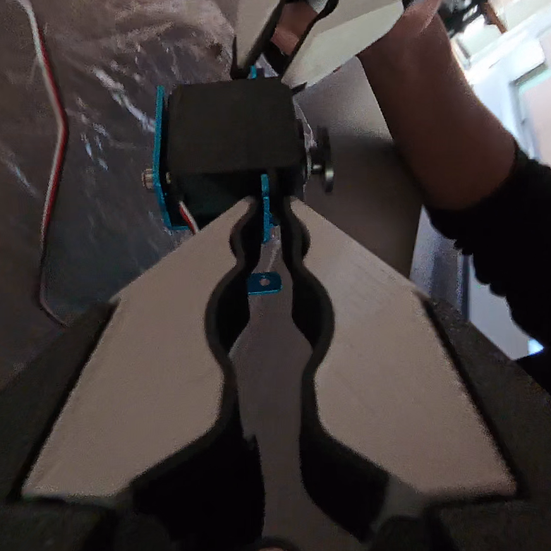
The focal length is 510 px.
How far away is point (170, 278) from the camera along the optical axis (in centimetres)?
10.1

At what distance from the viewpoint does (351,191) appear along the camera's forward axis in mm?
364

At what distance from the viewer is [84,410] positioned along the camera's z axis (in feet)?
0.246

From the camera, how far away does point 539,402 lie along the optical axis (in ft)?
0.250

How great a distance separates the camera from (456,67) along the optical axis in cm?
39.5

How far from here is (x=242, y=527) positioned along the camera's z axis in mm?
186

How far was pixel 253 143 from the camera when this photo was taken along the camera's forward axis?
0.486 ft

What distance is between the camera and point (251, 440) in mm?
204

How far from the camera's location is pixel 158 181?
5.84 inches
